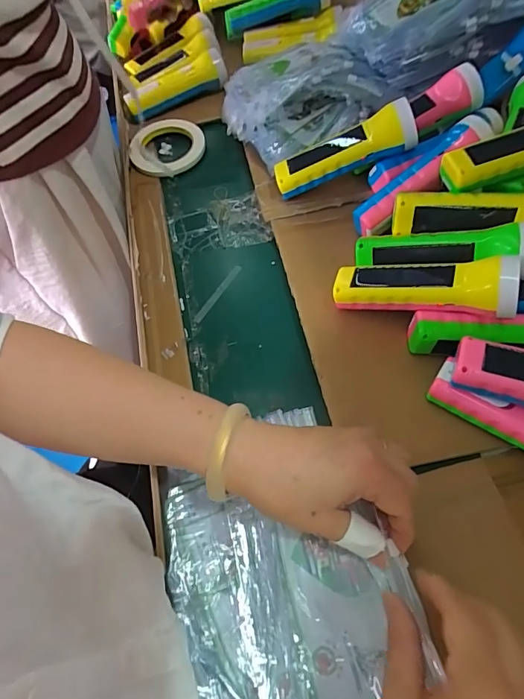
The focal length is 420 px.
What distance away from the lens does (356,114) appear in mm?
519

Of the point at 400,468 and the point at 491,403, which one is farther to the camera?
the point at 491,403

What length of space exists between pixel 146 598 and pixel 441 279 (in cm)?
34.6

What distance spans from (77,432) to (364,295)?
27.5 cm

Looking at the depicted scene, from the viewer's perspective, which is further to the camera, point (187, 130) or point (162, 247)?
point (187, 130)

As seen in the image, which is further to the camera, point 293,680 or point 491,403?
point 491,403

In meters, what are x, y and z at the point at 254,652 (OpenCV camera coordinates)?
(-0.006, 0.221, 0.305)

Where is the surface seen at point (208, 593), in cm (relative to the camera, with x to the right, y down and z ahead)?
(-4.1, 19.0, 32.4)

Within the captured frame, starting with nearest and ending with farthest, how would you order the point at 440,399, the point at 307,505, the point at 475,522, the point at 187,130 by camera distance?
the point at 307,505
the point at 475,522
the point at 440,399
the point at 187,130

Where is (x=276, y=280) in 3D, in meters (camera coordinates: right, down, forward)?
(0.017, -0.080, 0.481)

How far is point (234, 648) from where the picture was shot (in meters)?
0.308

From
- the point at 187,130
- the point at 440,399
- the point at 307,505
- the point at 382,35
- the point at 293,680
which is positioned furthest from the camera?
the point at 187,130

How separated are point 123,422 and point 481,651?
9.34 inches

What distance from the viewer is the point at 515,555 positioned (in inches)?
12.85

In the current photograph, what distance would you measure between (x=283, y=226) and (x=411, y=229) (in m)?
0.149

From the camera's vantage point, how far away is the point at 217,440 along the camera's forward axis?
274 millimetres

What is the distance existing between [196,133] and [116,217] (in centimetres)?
21.3

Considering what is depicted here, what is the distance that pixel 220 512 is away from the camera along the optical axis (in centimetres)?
36.1

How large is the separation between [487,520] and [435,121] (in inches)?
16.69

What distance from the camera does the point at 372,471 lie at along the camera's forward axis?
254 mm

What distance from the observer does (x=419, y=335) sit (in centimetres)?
38.1

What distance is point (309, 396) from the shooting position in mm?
404

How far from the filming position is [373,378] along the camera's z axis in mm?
386
